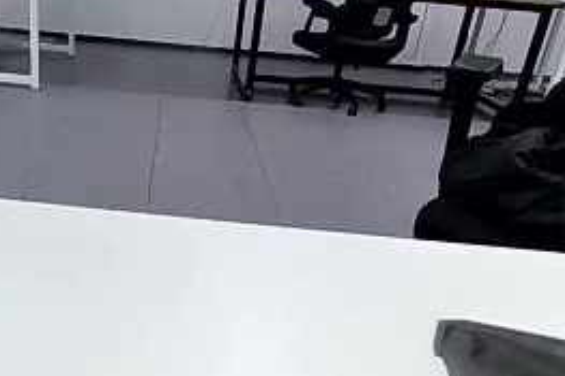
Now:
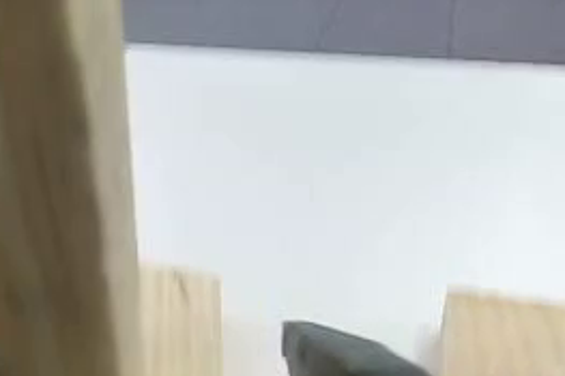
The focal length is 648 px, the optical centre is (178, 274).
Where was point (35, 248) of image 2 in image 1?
moved
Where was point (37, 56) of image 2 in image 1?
moved
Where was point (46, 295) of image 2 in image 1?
moved
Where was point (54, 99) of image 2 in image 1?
moved
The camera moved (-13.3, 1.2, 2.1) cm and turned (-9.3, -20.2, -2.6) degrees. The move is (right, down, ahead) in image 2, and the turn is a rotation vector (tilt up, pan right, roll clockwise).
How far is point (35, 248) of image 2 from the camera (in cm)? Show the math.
Match in image 1: it moved, so can't triangulate
Depth ≈ 5.5 cm
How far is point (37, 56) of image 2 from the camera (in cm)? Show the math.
Match in image 1: it moved, so can't triangulate
Depth ≈ 4.6 cm
